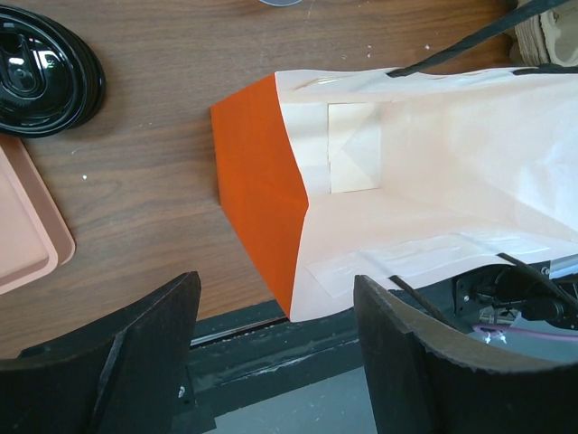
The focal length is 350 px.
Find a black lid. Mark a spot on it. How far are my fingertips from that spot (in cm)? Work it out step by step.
Where the fingertips would meet: pixel (275, 278), depth: about 14.8 cm
Black lid: pixel (51, 72), depth: about 26.6 cm
Ahead = object depth - fingertip depth = 26.6 - 14.8 = 11.8 cm
Right of the fingertips: about -17.8 cm
Down from the fingertips: about -13.7 cm
Distance = sqrt(ahead^2 + right^2 + down^2) = sqrt(11.8^2 + (-17.8)^2 + (-13.7)^2) = 25.4 cm
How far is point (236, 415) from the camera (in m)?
0.483
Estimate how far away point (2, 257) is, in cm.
33.7
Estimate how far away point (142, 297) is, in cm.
40.7
